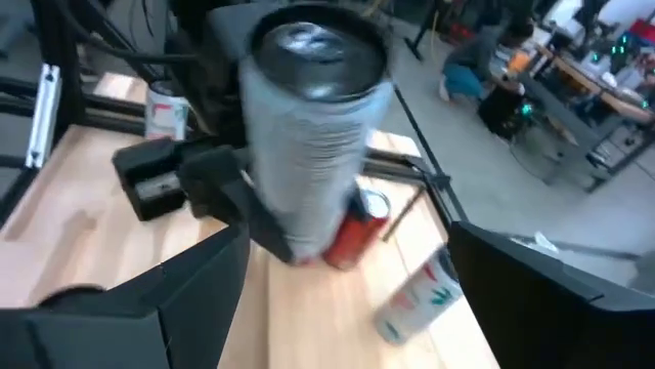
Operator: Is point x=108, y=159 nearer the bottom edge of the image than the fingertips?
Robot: no
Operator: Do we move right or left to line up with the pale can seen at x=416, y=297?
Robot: right
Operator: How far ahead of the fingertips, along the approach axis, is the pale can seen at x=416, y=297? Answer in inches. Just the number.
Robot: 8.2
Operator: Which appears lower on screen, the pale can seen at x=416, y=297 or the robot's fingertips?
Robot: the pale can seen at x=416, y=297
